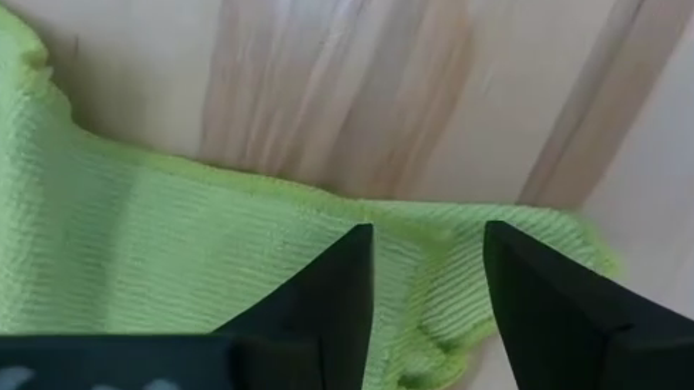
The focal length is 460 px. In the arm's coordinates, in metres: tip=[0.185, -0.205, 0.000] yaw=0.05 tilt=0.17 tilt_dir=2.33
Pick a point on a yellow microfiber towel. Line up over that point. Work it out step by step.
Yellow microfiber towel: at (97, 236)
Going straight down, the gripper lands at: (426, 236)
Error right in the image ≈ -0.089 m
Error up in the image ≈ -0.005 m
Image right, in the arm's axes = (cos(yaw), sin(yaw)) = (cos(0.05), sin(0.05)) = (0.999, 0.050)
Image up, in the arm's axes = (-sin(yaw), cos(yaw)) = (-0.050, 0.999)
Move = error right × image right + error up × image up = -0.089 × (0.999, 0.050) + (-0.005) × (-0.050, 0.999) = (-0.089, -0.009) m
Target = tip + move = (0.185, -0.205) + (-0.089, -0.009) = (0.096, -0.214) m
Distance to move = √((-0.089)² + (-0.009)²) = 0.089 m
Lined up already (within 0.02 m)? 0.089 ≥ 0.02, so no
